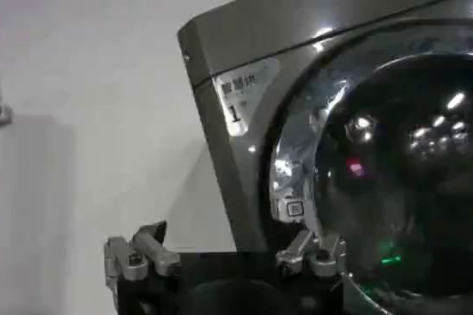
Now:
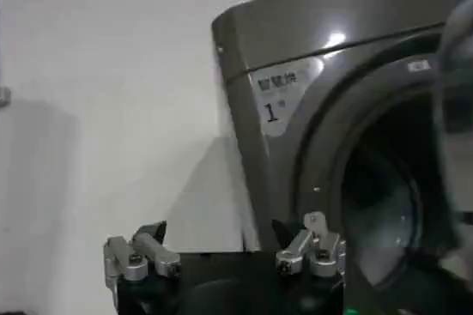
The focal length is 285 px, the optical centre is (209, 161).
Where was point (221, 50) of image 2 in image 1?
[187, 58]
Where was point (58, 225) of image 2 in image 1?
[63, 232]
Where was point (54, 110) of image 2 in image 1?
[52, 124]
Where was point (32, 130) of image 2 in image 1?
[33, 145]
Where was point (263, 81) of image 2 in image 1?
[226, 85]
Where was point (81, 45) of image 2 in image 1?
[74, 60]
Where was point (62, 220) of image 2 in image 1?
[66, 227]
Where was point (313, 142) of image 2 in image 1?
[277, 138]
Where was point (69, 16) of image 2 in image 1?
[60, 33]
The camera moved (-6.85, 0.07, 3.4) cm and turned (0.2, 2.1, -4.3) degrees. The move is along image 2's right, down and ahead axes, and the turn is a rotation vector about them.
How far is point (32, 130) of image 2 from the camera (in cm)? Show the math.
Same point in image 1: (33, 145)
Lens distortion: small
With the camera's turn undone = (33, 145) rotated by (-0.2, -2.1, 4.3) degrees = (20, 132)
Shift in x = 20 - 32 = -12 px
Pixels from centre = 20 - 209 = -189 px
Depth = (focal length * move right - pixels from centre * move ahead) / shift = (285 * (-6.85) - (-189) * 3.4) / (-12) = (-1952.25 - (-642.6)) / (-12) = -1309.65 / (-12) = 109.1 cm
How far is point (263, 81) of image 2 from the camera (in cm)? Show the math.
Same point in image 1: (226, 85)
Lens distortion: small
With the camera's turn undone = (226, 85) rotated by (-0.2, -2.1, 4.3) degrees = (221, 87)
Shift in x = 221 - 263 = -42 px
Pixels from centre = 221 - 209 = 12 px
Depth = (focal length * move right - pixels from centre * move ahead) / shift = (285 * (-6.85) - 12 * 3.4) / (-42) = (-1952.25 - 40.8) / (-42) = -1993.05 / (-42) = 47.5 cm
